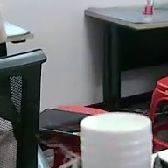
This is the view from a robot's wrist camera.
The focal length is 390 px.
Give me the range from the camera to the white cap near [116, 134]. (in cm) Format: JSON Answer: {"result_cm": 11}
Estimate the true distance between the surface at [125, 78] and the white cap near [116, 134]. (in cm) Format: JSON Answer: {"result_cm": 257}
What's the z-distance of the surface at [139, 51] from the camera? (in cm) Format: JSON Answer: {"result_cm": 262}
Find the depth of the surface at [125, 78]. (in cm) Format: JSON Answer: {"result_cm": 267}
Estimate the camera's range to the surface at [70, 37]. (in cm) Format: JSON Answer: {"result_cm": 253}
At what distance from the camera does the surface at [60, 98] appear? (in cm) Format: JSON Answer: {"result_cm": 259}
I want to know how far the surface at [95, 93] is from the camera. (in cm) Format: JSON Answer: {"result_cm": 269}
